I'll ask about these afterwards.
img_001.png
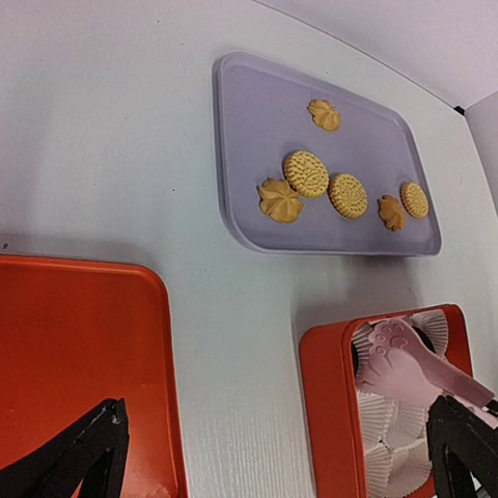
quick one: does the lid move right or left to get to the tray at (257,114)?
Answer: right
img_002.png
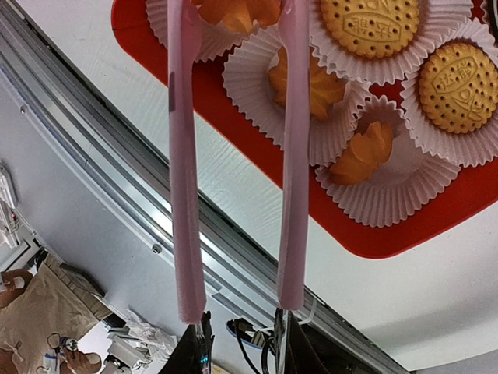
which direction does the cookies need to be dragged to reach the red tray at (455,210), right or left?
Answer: right
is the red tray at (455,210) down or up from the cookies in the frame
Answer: down
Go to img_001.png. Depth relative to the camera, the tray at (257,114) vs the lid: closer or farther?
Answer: farther
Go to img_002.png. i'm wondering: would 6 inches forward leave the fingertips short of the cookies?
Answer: nope
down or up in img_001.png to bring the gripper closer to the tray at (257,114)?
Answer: up
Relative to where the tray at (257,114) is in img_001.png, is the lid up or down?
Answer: down
